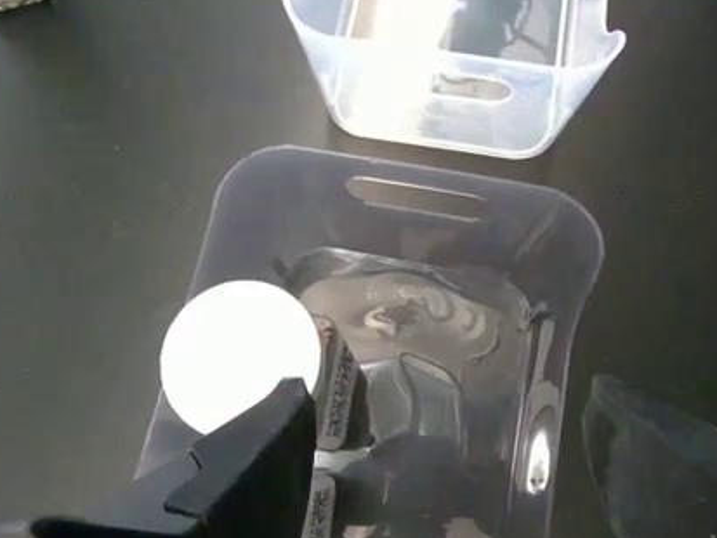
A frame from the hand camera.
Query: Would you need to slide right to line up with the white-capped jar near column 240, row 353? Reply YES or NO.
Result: NO
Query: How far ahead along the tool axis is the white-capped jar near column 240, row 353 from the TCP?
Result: 5.0 centimetres
